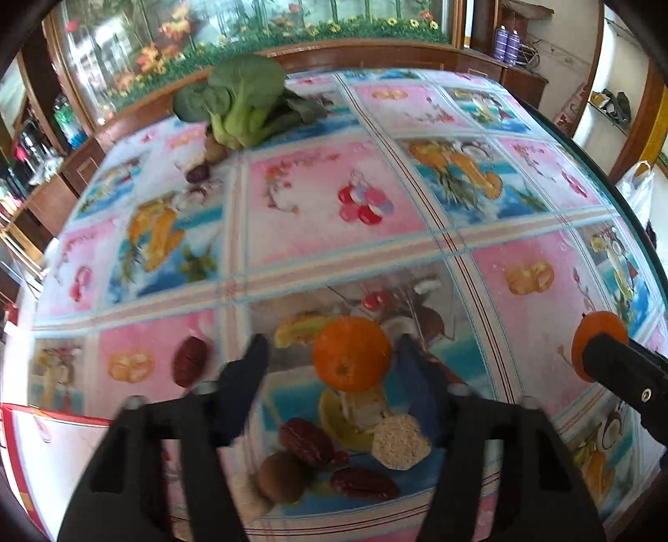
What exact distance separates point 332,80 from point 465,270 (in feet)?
1.128

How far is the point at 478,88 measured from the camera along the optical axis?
0.305 metres

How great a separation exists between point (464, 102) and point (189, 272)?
0.412 m

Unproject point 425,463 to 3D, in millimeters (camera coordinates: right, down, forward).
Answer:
(47, 93, 95)

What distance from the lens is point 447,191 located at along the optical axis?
0.602 ft

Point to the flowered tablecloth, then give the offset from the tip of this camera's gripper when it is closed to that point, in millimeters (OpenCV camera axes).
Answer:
(317, 200), offset (-10, -90, 55)

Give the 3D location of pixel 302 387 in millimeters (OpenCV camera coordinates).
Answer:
(-15, 57, 121)

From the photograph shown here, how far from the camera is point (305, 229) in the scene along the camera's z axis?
0.565ft

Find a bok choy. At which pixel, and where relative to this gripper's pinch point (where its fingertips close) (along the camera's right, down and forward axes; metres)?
[246,102], offset (-0.081, -0.201, 0.067)

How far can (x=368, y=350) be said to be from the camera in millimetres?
101

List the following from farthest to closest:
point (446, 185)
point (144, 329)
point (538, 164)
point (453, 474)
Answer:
point (538, 164) → point (446, 185) → point (144, 329) → point (453, 474)

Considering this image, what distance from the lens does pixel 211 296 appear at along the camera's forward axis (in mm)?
151

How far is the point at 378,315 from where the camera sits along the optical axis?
0.450ft

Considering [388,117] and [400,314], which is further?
[388,117]

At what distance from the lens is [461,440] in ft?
0.168

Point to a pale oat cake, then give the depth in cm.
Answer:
(400, 442), 9.1 cm

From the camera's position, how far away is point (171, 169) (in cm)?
23.9

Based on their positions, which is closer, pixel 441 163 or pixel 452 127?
pixel 441 163

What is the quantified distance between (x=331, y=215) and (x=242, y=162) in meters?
0.121

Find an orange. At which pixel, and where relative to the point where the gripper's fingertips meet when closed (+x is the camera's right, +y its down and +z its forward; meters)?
(352, 353), offset (0.009, -0.003, -0.030)

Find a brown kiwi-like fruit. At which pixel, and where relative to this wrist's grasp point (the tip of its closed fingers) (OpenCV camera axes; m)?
(281,476), offset (-0.021, 0.051, -0.048)

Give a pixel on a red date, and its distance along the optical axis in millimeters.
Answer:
[190,362], 119 millimeters

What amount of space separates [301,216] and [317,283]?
0.056 meters
